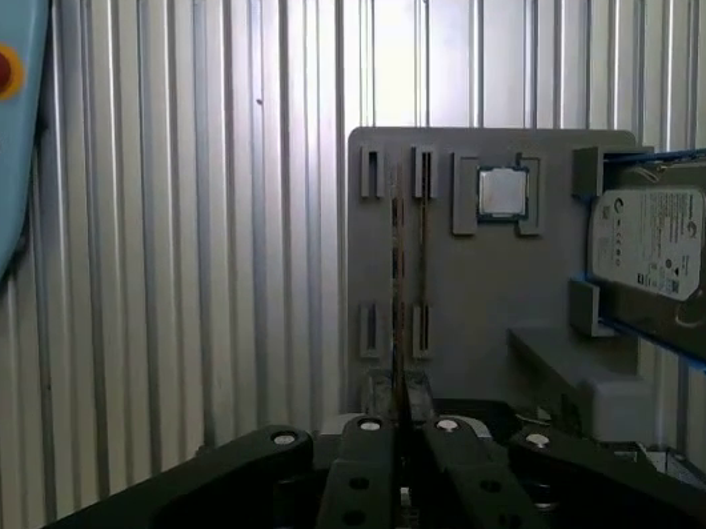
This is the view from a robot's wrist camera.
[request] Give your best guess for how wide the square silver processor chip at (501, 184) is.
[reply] ~3.3 cm
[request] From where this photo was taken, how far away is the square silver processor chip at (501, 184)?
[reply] ~36.1 cm
